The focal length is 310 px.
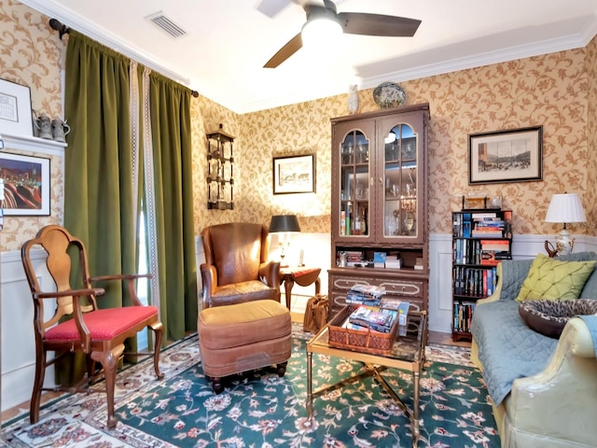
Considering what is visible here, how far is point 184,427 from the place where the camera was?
1698 mm

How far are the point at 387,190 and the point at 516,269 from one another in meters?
1.21

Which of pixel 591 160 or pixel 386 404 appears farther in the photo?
pixel 591 160

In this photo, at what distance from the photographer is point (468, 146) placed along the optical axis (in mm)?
2977

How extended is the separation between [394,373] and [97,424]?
189 centimetres

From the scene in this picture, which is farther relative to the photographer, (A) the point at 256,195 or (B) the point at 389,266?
(A) the point at 256,195

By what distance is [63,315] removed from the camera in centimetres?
204

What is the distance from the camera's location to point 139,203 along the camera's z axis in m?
2.70

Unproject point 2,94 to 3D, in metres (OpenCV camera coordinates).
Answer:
(-1.82, -0.79, 1.90)

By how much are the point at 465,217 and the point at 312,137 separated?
189 cm

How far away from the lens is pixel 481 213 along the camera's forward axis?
107 inches

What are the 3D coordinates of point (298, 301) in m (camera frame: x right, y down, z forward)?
(-0.01, 0.97, 3.85)

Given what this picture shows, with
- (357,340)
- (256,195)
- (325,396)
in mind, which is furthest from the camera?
(256,195)

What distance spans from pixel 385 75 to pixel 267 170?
5.72ft

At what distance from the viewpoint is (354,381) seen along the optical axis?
2123mm

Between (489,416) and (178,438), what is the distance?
1.71 meters

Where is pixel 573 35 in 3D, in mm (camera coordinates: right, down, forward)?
(2288, -1573, 2574)

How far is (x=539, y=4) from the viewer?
2186 millimetres

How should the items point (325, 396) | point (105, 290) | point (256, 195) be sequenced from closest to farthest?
point (325, 396) < point (105, 290) < point (256, 195)

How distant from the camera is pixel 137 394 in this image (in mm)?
2029

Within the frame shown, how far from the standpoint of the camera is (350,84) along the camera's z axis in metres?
3.38

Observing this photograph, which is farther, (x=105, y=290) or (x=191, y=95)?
(x=191, y=95)

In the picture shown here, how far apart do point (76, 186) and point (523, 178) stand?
367 centimetres
